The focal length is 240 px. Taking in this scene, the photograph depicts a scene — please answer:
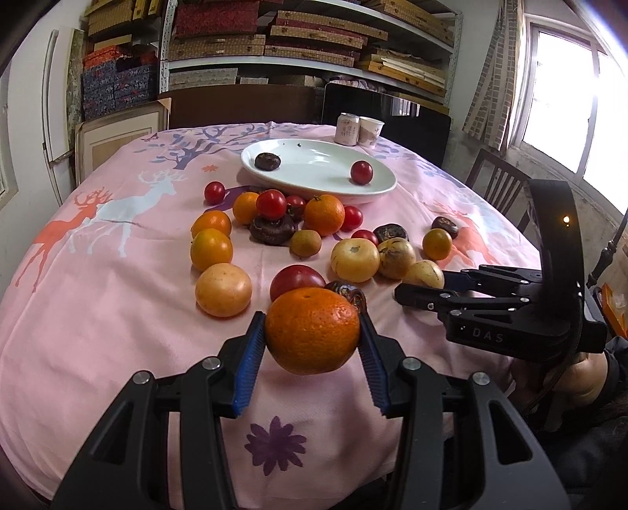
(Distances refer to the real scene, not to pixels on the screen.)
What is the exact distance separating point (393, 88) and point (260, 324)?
5.929 feet

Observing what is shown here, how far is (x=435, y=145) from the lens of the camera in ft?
4.690

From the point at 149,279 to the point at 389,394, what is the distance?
0.666ft

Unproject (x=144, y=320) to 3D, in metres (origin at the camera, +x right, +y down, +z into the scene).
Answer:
(-0.127, 0.048, 0.149)

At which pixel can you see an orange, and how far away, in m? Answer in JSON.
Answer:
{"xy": [313, 330], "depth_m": 0.098}

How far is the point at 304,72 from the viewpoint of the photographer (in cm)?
115.7

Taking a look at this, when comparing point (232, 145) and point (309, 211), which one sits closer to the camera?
point (309, 211)

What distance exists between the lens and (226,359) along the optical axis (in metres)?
0.081

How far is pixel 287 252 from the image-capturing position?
0.779 ft

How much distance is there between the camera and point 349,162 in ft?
1.473

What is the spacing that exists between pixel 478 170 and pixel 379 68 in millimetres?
871

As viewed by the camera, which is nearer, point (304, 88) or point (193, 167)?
point (193, 167)

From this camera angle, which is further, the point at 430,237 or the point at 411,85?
the point at 411,85

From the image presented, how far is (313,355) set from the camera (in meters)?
0.097

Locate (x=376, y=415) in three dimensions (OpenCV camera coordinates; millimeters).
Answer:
(37, 89, 112)

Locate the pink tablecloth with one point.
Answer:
[98, 314]

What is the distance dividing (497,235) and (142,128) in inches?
60.28

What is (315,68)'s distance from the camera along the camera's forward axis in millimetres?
1083

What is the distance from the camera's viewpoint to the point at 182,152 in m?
0.448
